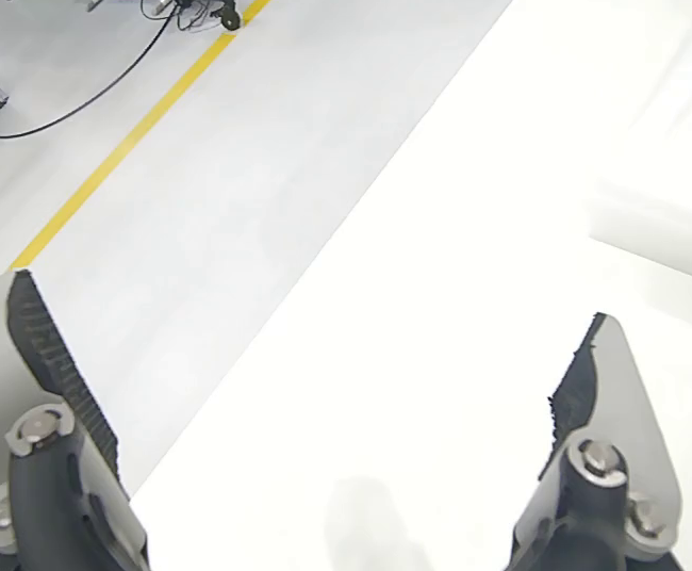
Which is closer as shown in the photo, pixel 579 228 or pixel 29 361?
pixel 29 361

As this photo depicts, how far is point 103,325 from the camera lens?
1323 mm

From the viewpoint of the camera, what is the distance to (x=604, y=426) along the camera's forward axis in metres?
0.090

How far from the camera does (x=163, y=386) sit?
3.745 ft

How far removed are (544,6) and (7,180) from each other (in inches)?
87.33

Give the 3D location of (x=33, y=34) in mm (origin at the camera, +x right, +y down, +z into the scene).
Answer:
(-1856, -1494, 2904)

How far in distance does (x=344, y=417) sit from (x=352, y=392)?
14 millimetres

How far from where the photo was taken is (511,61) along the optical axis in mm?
371

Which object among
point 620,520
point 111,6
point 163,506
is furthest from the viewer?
point 111,6

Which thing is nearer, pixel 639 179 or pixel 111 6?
pixel 639 179

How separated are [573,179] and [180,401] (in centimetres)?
99.3

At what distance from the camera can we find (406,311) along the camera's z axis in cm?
28.8

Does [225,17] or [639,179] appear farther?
[225,17]

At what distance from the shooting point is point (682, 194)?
23.2 cm

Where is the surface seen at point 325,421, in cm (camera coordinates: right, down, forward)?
(-1.1, 7.2, 26.9)

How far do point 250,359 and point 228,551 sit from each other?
10.5cm

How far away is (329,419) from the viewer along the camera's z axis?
0.882ft

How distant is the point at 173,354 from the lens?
118.4cm

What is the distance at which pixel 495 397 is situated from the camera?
24.8 centimetres

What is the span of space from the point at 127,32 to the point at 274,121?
1.359 meters

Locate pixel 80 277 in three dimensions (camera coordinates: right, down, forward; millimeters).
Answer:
(-786, -24, 1469)

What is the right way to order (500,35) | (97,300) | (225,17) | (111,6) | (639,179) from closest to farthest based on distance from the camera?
(639,179)
(500,35)
(97,300)
(225,17)
(111,6)

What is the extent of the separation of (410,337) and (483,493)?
0.287ft
